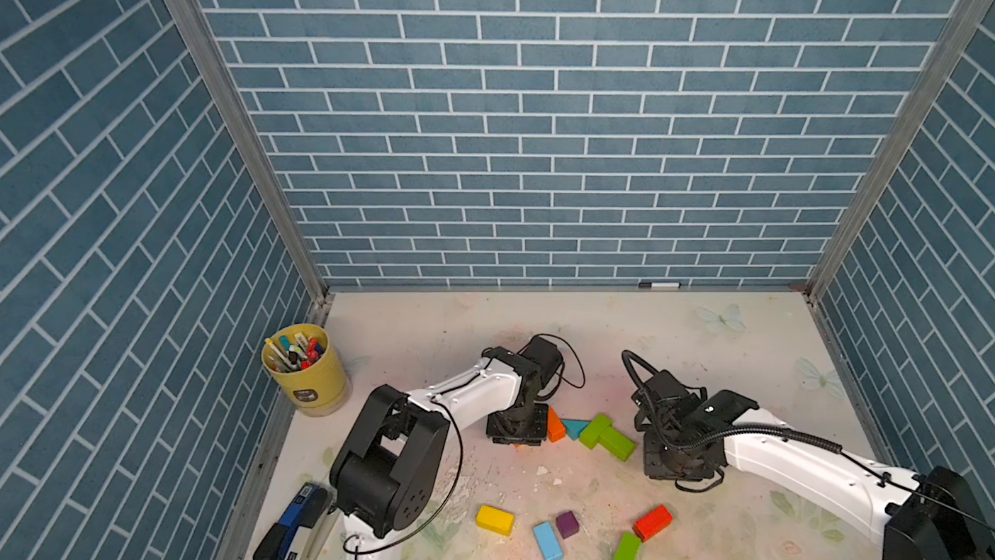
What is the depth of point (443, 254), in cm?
120.0
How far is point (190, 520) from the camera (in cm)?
82.5
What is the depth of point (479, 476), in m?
0.937
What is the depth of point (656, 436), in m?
0.788
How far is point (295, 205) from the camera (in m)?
1.101
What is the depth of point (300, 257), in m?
1.171
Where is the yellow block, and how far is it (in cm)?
(499, 522), 87.1 cm
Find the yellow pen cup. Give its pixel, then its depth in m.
(301, 358), 0.982 m
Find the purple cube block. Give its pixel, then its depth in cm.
(568, 525), 86.5 cm
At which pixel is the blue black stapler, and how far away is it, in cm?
(286, 553), 81.3 cm
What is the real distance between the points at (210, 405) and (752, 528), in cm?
94.0
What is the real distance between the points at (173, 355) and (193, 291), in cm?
10.8
